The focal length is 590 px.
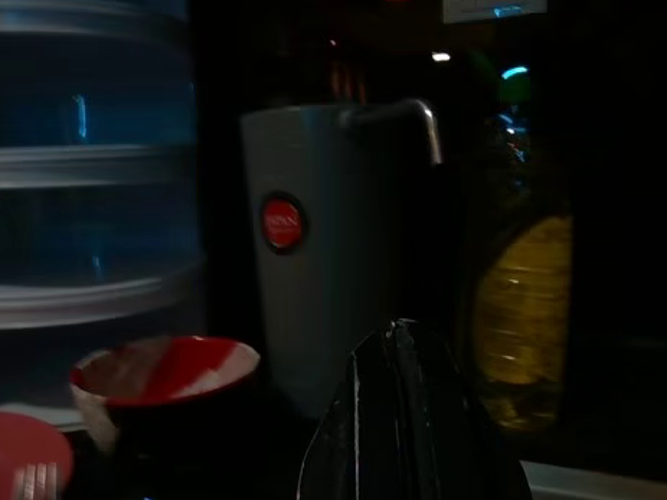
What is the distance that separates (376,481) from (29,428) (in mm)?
434

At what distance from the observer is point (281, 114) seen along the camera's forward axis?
1.419ft

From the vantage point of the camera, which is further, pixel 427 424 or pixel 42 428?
pixel 42 428

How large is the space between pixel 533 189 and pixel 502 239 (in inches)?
1.89

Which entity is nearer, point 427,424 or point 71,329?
point 427,424

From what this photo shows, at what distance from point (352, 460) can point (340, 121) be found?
0.368 metres

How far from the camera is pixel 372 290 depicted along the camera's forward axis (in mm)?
453

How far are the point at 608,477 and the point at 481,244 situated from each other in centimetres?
19.1

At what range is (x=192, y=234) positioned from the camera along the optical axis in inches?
22.96

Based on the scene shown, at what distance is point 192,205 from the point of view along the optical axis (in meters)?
0.577

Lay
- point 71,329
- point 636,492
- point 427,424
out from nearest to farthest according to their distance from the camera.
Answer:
point 427,424
point 636,492
point 71,329

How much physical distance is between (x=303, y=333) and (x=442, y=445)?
38.9 cm

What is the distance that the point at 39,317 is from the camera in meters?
0.435

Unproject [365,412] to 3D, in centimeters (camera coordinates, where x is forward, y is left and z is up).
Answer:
(7.8, -0.4, -2.2)

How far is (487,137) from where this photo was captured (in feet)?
1.443

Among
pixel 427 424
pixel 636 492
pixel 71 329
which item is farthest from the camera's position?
pixel 71 329

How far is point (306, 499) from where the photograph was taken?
7.2 cm

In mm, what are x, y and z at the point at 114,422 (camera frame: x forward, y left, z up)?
(365, 135, -107)

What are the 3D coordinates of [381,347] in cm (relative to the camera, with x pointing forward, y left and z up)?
(9.4, -0.8, -1.5)

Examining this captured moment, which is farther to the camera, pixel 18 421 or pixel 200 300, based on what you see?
pixel 200 300

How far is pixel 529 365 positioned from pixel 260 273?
0.747 feet

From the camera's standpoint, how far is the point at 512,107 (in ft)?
1.398

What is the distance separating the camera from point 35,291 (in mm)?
452
